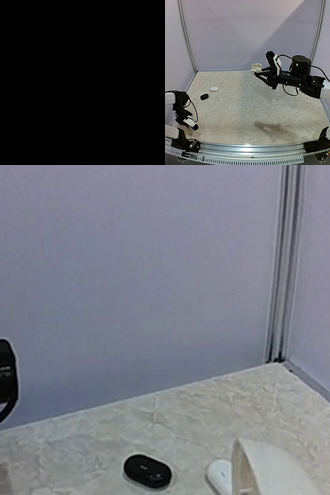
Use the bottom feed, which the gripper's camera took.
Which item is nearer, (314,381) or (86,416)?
(86,416)

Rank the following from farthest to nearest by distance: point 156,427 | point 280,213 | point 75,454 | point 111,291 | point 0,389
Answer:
point 280,213, point 111,291, point 156,427, point 75,454, point 0,389

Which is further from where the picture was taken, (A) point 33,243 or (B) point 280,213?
(B) point 280,213

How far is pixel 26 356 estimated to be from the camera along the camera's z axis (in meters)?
0.727

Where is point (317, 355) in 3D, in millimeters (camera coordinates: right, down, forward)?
(281, 43, 831)

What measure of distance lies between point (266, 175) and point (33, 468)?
61.3cm

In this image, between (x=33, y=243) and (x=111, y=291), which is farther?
(x=111, y=291)

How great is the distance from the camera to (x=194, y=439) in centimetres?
67.0

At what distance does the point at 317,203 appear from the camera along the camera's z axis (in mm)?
758

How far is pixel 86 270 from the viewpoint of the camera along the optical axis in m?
0.717

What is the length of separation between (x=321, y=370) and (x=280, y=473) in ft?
2.584

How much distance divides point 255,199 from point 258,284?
0.163 m

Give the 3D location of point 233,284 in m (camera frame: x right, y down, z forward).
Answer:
(0.125, -0.084, 0.843)

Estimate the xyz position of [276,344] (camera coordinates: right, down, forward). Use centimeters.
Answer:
(22.5, 2.7, 92.6)

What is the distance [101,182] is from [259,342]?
454 mm

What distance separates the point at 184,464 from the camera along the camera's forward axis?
2.039 feet

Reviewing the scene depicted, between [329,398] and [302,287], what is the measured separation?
212mm

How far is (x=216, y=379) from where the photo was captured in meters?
0.825

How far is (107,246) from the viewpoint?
2.350ft

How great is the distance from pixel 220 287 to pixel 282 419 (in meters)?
0.264

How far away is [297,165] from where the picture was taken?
2.533ft

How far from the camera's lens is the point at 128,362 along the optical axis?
2.666ft

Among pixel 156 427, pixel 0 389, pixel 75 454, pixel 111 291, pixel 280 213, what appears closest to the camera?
pixel 0 389
